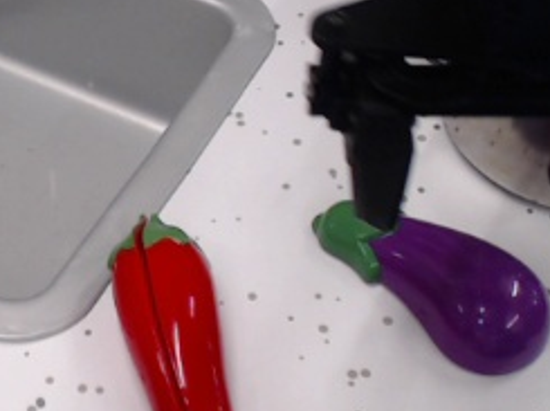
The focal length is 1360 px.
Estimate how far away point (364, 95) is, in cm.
33.5
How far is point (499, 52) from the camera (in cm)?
32.2
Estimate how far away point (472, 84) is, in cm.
34.2
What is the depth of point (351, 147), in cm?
34.6
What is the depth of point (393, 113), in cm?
33.3
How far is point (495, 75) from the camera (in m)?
0.344
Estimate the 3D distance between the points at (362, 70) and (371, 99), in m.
0.008
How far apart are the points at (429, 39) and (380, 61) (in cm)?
1.5
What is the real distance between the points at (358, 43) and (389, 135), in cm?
2.7
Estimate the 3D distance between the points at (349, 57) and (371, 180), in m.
0.032
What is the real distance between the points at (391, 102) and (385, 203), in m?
0.036
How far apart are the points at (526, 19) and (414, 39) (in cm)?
2.7
